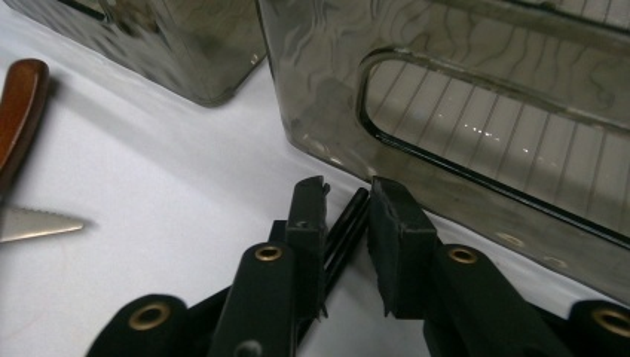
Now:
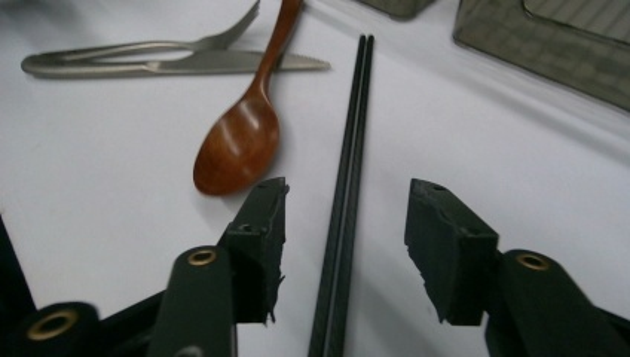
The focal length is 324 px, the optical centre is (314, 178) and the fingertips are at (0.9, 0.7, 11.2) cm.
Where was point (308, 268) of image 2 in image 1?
out of view
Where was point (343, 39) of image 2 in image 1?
[121, 156]
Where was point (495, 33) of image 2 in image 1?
[339, 144]
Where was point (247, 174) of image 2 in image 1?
out of view
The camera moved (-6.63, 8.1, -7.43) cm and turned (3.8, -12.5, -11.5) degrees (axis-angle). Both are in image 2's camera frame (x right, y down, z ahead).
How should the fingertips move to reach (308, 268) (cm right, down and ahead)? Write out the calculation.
Same point in image 1: out of view, so can't triangulate
Depth by eye ≈ 13.9 cm
Right of the camera = (x - centre x) × depth / focal length = (308 - 314) × 13.9 / 324 = -0.3 cm
Down from the camera = (y - centre y) × depth / focal length = (268 - 178) × 13.9 / 324 = 3.9 cm
From the fingertips = (right, down, depth) - fingertips = (-0.3, 3.9, 13.9) - (0.9, 0.7, 11.2) = (-1.2, 3.2, 2.7) cm
Would closing now pinch that exact spot? no
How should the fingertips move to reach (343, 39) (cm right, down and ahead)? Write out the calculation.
Same point in image 1: (121, 156)
Lens distortion: small
Without the rotation = (121, 156) rotated by (-3.8, 12.5, 11.5) degrees = (212, 151)
Disparity in x = 212 - 343 = -131 px
Pixels from centre = 212 - 314 = -102 px
Depth = (focal length × move right - pixels from centre × move ahead) / disparity = (324 × (-6.63) - (-102) × (-7.43)) / (-131) = (-2148.12 - 757.86) / (-131) = -2905.98 / (-131) = 22.2 cm
Right of the camera = (x - centre x) × depth / focal length = (343 - 314) × 22.2 / 324 = 2.0 cm
Down from the camera = (y - centre y) × depth / focal length = (39 - 178) × 22.2 / 324 = -9.5 cm
From the fingertips = (right, down, depth) - fingertips = (2.0, -9.5, 22.2) - (0.9, 0.7, 11.2) = (1.1, -10.2, 11.0) cm
Would closing now pinch that exact spot? no
